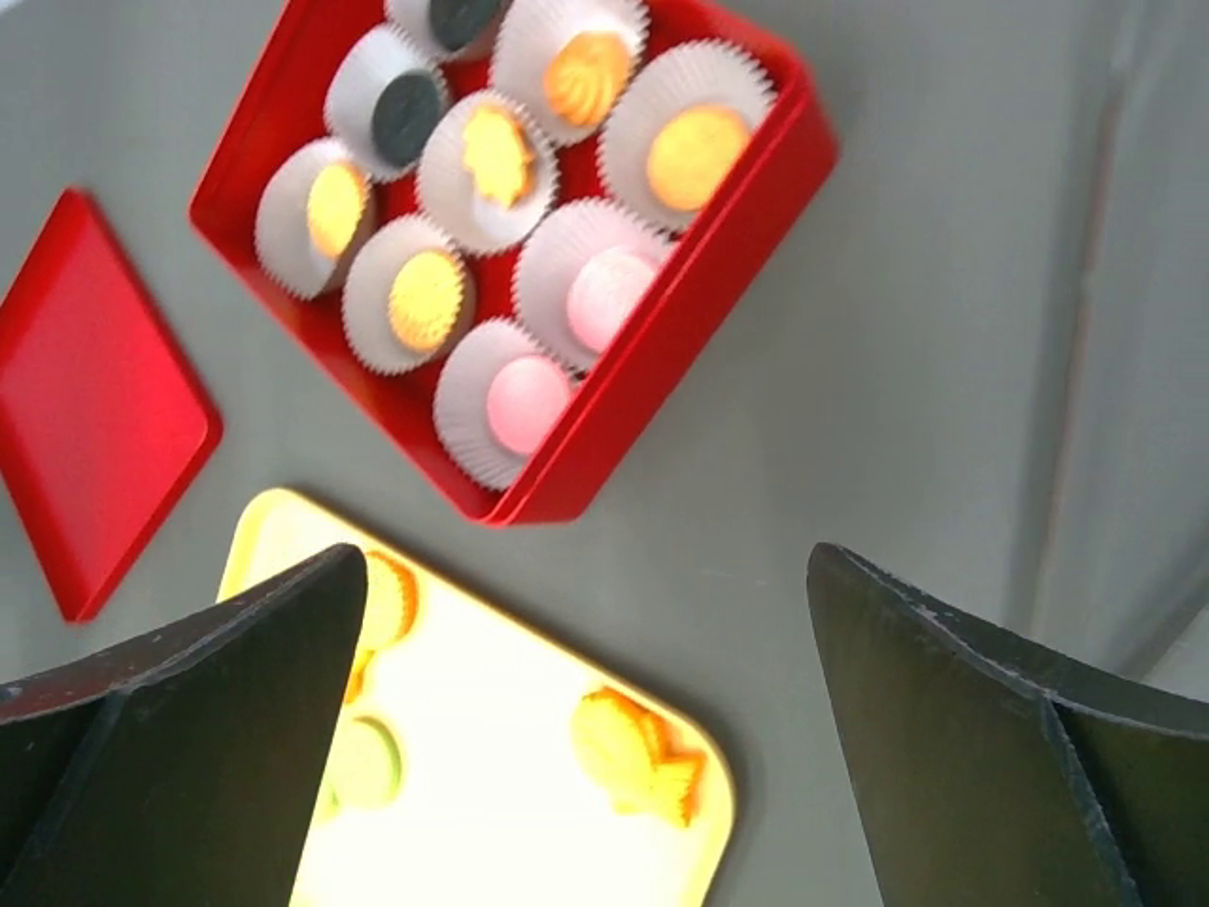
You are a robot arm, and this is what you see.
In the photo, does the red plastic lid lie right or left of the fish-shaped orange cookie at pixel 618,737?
Left.
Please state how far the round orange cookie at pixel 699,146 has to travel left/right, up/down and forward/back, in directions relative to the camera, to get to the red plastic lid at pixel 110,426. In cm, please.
37.6cm left; 10.3cm down; 20.2cm forward.
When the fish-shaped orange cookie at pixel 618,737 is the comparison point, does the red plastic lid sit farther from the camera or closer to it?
Farther.
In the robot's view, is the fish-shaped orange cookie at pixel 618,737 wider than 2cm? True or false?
True.
